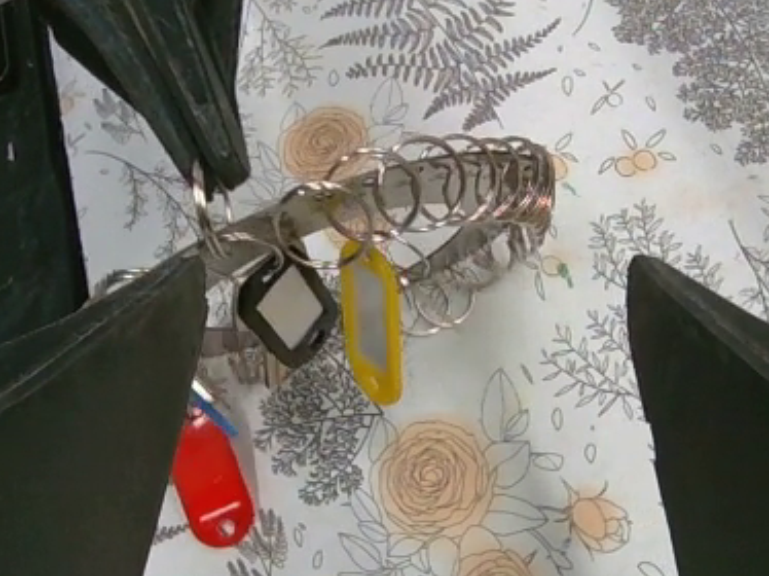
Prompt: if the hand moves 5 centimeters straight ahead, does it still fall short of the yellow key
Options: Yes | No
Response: No

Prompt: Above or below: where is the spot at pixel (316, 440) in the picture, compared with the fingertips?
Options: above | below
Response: below

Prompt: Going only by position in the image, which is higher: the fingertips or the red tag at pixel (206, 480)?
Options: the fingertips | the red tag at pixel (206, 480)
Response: the fingertips

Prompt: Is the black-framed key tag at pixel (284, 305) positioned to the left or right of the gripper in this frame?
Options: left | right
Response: left

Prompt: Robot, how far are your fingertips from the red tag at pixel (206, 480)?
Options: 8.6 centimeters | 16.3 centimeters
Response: 16.3 centimeters

